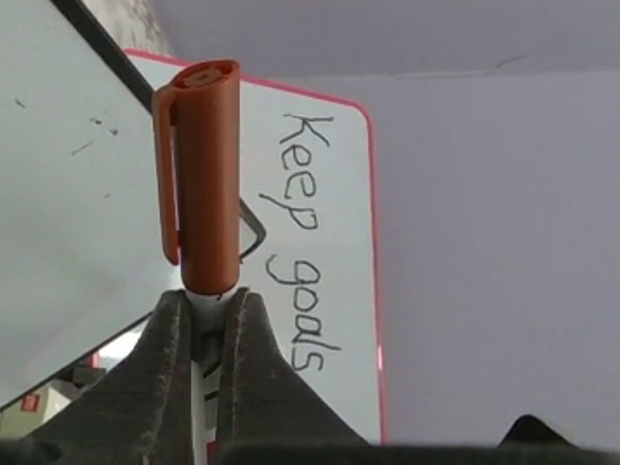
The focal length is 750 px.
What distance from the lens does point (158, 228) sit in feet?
1.113

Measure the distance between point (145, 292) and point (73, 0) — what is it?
0.233 meters

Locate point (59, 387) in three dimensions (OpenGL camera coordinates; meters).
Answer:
(-0.198, -0.123, -0.584)

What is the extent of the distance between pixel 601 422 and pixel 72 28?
760 millimetres

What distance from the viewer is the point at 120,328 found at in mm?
430

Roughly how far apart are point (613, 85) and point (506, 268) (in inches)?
10.69

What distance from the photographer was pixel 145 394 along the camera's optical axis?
92mm

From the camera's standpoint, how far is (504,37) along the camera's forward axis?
88.6cm

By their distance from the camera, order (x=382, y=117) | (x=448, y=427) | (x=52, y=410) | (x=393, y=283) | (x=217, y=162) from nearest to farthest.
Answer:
(x=217, y=162) < (x=52, y=410) < (x=448, y=427) < (x=393, y=283) < (x=382, y=117)

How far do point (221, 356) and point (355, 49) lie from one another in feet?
2.775

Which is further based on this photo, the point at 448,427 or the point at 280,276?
the point at 448,427

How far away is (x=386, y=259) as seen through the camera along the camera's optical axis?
88.5cm

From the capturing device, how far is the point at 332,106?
0.793 metres

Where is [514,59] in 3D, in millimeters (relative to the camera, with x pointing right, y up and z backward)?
(246, 210, -926)

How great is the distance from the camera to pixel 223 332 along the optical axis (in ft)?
0.401

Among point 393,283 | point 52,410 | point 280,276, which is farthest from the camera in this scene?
point 393,283

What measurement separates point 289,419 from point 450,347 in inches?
30.87

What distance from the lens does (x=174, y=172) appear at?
0.128 meters

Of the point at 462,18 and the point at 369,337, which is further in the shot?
the point at 462,18

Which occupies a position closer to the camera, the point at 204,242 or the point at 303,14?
the point at 204,242

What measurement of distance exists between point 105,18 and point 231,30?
0.726ft

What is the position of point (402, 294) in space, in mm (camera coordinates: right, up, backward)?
(102, -70, -870)

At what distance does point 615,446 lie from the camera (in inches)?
31.75
